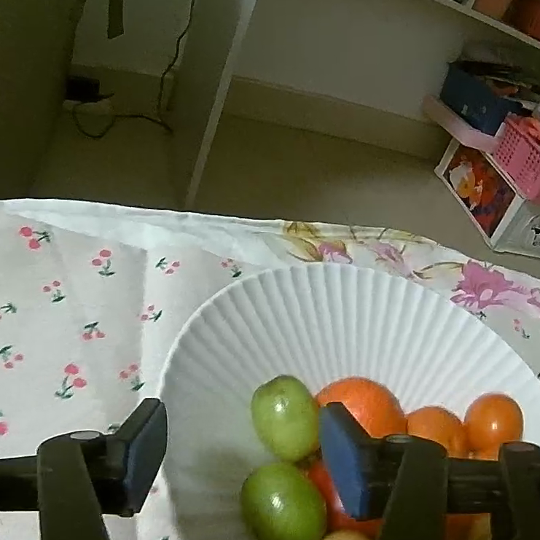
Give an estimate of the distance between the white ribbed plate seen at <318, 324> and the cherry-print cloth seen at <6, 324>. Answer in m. 0.154
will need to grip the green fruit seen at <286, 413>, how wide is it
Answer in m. 0.027
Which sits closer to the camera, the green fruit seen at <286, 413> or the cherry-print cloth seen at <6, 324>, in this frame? green fruit
